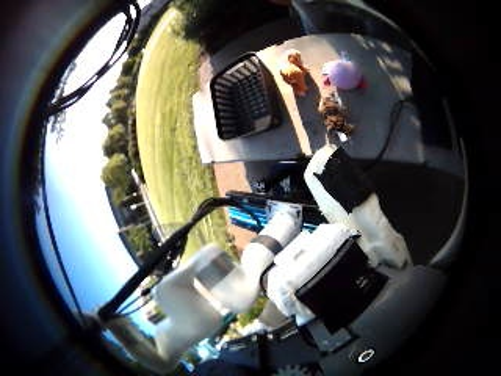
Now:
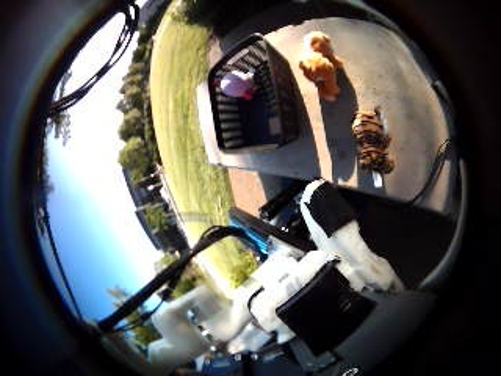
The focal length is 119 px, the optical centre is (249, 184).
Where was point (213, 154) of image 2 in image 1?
[207, 152]
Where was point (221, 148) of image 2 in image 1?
[221, 138]
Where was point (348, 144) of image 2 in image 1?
[318, 124]
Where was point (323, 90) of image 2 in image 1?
[297, 88]
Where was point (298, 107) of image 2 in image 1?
[279, 102]
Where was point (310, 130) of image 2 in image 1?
[289, 118]
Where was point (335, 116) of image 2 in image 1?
[307, 105]
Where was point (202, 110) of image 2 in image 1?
[199, 113]
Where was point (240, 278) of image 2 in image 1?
hidden
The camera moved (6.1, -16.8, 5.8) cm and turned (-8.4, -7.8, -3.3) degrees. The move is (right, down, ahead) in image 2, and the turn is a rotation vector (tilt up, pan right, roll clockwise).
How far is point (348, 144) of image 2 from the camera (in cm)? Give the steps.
In image 1: (318, 124)
Lens distortion: too large to triangulate
Depth by eye ≈ 26.6 cm
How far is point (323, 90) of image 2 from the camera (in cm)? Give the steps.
In image 1: (297, 88)
Lens distortion: too large to triangulate
Depth by eye ≈ 22.2 cm
